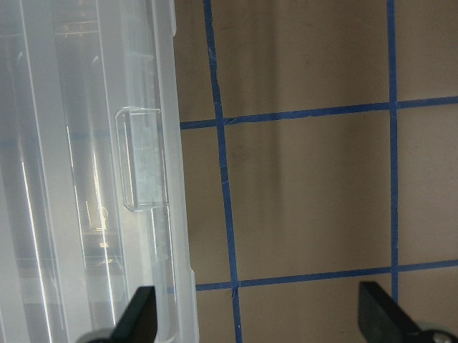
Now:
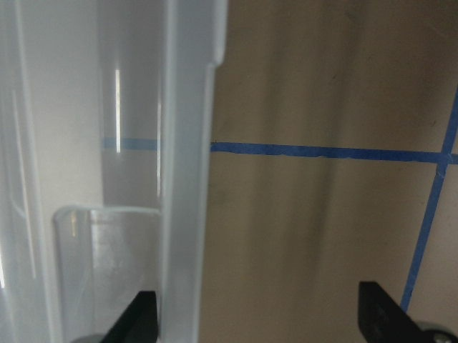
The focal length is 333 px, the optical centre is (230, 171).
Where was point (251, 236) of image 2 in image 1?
[271, 181]
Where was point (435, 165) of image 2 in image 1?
[388, 111]
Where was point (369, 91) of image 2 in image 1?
[331, 68]
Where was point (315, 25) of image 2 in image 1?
[289, 33]
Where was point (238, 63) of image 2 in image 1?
[245, 64]
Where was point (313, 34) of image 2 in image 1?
[288, 39]
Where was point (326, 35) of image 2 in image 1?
[297, 38]
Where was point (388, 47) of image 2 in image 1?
[337, 39]
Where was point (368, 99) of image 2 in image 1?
[332, 74]
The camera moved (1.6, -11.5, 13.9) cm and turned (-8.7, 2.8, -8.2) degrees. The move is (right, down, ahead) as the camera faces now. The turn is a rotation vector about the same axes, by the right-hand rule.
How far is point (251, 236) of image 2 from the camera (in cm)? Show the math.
Match in image 1: (271, 181)
Lens distortion: small
With the camera's turn undone = (271, 181) rotated by (8.7, -2.8, 8.2) degrees = (257, 135)
Shift in y = 135 - 236 = -101 px
Pixels from centre = 135 - 171 = -36 px
Depth = (focal length * move down - pixels from centre * move ahead) / shift = (333 * (-11.5) - (-36) * 13.9) / (-101) = (-3829.5 - (-500.4)) / (-101) = -3329.1 / (-101) = 33.0 cm
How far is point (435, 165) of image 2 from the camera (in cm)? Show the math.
Match in image 1: (388, 111)
Lens distortion: small
With the camera's turn undone = (388, 111) rotated by (8.7, -2.8, 8.2) degrees = (384, 82)
Shift in y = 82 - 165 = -83 px
Pixels from centre = 82 - 171 = -89 px
Depth = (focal length * move down - pixels from centre * move ahead) / shift = (333 * (-11.5) - (-89) * 13.9) / (-83) = (-3829.5 - (-1237.1)) / (-83) = -2592.4 / (-83) = 31.2 cm
